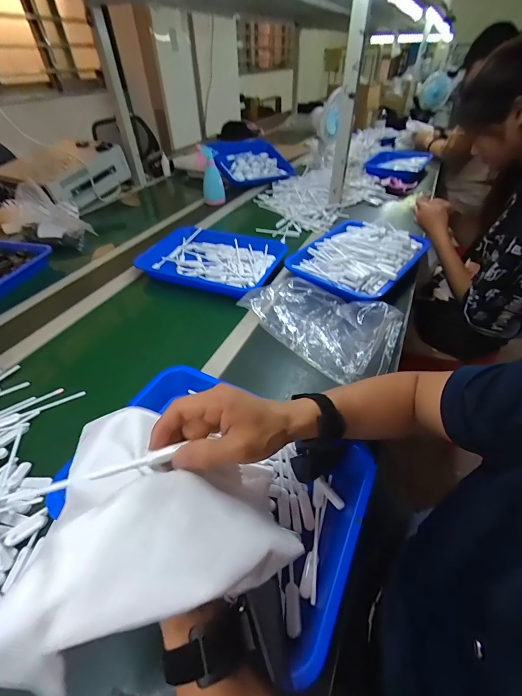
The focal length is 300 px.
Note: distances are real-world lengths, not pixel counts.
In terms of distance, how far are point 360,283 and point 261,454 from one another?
0.534m

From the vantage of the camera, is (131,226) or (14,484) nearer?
(14,484)

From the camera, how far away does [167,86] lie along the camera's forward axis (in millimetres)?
2193

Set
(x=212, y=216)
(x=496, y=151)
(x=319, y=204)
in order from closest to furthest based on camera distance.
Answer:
1. (x=496, y=151)
2. (x=319, y=204)
3. (x=212, y=216)

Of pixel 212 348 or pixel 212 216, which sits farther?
pixel 212 216

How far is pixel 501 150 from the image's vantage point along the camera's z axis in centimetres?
74.8

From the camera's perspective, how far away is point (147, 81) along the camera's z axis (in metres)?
2.069

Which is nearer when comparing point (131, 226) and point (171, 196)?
point (131, 226)

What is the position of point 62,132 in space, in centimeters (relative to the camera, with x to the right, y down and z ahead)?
(-109.0, -118.8, 166.7)

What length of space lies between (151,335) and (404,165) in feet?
5.351

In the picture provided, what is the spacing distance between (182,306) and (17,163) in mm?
1012

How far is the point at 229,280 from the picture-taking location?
77.5cm

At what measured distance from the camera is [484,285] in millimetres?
738

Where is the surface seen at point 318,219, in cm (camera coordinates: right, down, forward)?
(20.1, -45.0, 105.8)

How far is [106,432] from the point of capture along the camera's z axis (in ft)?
0.949

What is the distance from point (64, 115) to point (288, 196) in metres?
1.418

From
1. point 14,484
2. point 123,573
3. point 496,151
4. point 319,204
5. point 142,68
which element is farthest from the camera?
point 142,68

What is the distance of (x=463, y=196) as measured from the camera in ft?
5.866

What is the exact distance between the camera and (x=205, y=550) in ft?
0.723

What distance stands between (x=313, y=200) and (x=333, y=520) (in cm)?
107.1

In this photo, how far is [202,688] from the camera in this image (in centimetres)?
22.1

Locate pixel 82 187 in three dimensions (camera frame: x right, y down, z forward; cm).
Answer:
(-66.2, -59.5, 112.5)

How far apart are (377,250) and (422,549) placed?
63.7 cm
